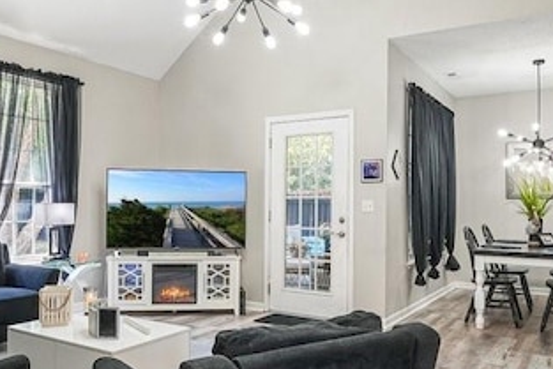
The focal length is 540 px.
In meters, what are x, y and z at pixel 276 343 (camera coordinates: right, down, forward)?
(0.00, 0.46, 1.52)

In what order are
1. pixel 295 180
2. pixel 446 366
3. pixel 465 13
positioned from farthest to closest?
pixel 295 180, pixel 465 13, pixel 446 366

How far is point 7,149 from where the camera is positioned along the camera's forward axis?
5.01m

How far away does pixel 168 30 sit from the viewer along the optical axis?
6095 millimetres

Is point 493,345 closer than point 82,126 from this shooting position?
Yes

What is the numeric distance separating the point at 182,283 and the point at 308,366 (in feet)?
14.5

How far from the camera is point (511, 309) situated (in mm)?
5546

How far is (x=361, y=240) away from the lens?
5192 mm

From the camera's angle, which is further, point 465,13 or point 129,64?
point 129,64

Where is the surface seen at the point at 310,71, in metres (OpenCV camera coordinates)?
(0.34, -1.15, 5.58)

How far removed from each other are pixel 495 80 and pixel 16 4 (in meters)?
5.29

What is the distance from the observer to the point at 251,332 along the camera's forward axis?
1578mm

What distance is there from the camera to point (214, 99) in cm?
628

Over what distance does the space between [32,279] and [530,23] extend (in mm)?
4781

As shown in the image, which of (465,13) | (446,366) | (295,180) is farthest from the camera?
(295,180)

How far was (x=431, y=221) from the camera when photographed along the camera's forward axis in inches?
238

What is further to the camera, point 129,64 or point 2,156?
point 129,64

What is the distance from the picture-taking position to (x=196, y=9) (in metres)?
5.87

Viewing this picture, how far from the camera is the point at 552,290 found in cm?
524

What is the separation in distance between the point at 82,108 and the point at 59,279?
2.07m

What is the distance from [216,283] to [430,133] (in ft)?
9.52

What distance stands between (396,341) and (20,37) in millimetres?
4968

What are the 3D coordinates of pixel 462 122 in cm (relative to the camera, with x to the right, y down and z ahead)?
(258, -85, 760)
